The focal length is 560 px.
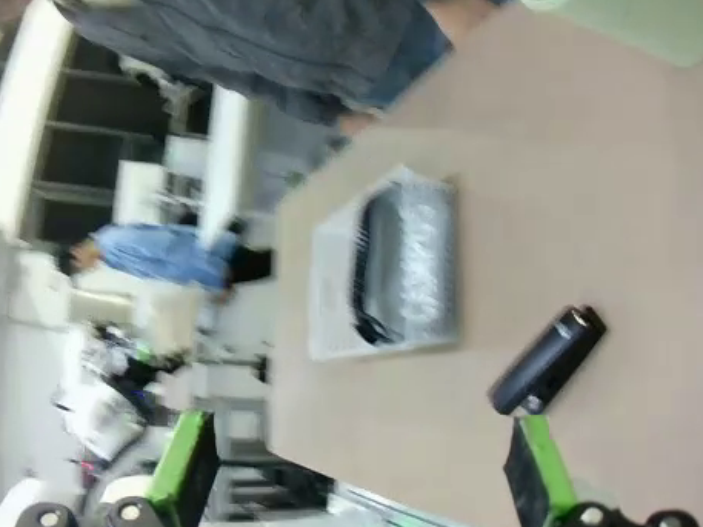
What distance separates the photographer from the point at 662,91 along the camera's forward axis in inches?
15.38

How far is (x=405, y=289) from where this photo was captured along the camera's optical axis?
2.110ft

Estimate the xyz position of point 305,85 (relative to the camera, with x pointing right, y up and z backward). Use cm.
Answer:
(-7.9, 30.9, -92.8)

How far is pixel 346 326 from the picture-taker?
85.3cm

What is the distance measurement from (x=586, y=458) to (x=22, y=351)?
6106 mm

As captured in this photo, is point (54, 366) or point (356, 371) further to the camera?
point (54, 366)

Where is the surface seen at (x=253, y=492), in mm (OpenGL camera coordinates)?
(-501, -1189, -2685)

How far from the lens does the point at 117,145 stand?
648.1 cm

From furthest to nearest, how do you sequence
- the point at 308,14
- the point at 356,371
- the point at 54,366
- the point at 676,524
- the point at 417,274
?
1. the point at 54,366
2. the point at 356,371
3. the point at 308,14
4. the point at 417,274
5. the point at 676,524

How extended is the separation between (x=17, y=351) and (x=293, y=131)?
407.5 cm

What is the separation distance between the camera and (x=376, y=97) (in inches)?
37.05

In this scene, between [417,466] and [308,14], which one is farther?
[308,14]

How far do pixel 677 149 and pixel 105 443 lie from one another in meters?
1.140

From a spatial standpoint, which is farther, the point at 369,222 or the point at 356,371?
the point at 356,371

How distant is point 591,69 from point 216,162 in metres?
1.968

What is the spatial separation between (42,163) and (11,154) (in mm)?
742

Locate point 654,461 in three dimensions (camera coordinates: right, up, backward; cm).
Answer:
(23.6, -15.4, -36.9)

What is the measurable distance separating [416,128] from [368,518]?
0.736 meters

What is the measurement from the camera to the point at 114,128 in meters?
6.401

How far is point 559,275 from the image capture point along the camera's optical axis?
492 mm

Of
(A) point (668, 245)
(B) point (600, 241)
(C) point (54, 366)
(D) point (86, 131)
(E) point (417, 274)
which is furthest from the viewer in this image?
(D) point (86, 131)

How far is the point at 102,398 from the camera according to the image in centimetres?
105.4

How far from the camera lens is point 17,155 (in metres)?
5.326
